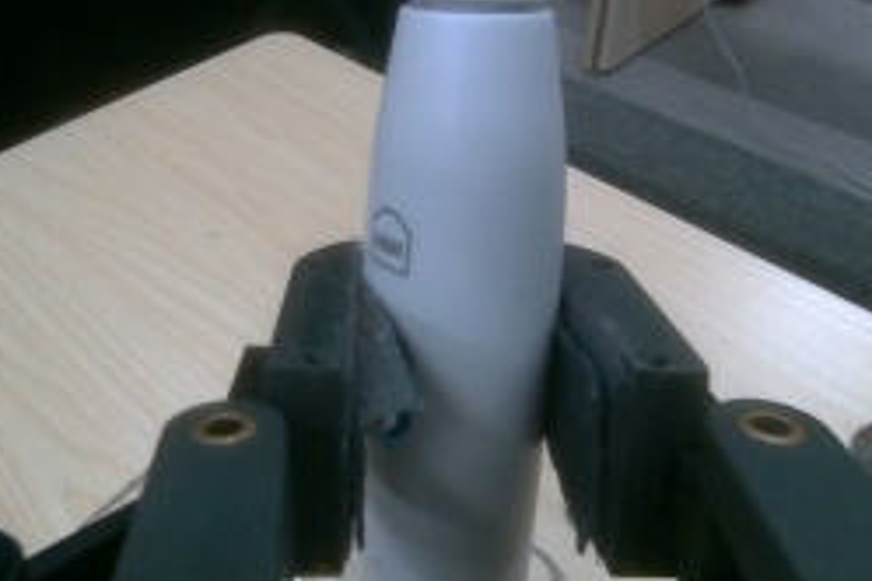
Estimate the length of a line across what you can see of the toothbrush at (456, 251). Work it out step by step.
Physical span ≈ 2.3 cm
Opposite edges: (365, 248), (561, 256)
Span in the image = √((561 − 365)² + (256 − 248)²) = 196 px
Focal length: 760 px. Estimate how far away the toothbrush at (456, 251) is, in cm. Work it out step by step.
Depth = focal length × physical span / span in the image = 760 × 2.3 / 196 = 8.9 cm
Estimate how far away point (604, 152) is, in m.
1.493
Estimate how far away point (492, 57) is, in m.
0.081
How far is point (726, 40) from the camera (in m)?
1.771
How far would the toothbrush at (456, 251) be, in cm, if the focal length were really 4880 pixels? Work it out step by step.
Depth = focal length × physical span / span in the image = 4880 × 2.3 / 196 = 57.3 cm
